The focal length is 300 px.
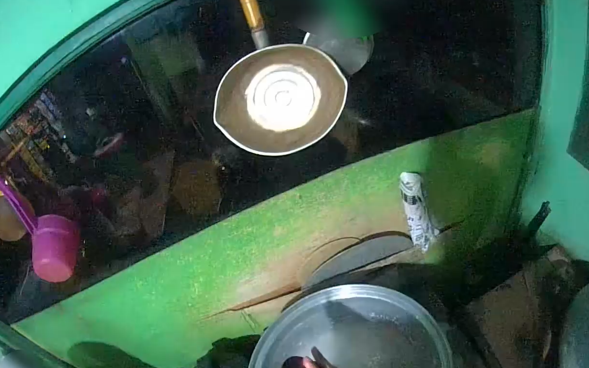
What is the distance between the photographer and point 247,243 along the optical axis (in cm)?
68.7

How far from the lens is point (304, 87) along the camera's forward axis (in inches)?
19.85

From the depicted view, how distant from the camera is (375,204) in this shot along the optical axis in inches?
29.79

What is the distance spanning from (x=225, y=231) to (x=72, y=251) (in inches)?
13.44

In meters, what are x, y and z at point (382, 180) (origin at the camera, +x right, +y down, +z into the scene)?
(0.217, -0.014, 0.718)

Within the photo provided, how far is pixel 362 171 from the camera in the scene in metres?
0.689

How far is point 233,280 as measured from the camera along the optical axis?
0.745 m

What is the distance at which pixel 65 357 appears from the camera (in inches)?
32.06

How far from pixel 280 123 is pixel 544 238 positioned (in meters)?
1.141

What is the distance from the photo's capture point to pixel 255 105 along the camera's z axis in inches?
20.25

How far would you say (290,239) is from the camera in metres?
0.729

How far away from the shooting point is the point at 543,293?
0.668m

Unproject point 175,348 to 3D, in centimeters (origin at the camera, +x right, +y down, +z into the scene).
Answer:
(-43.3, 56.5, 87.7)

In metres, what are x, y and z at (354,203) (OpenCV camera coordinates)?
(0.149, 0.047, 0.735)
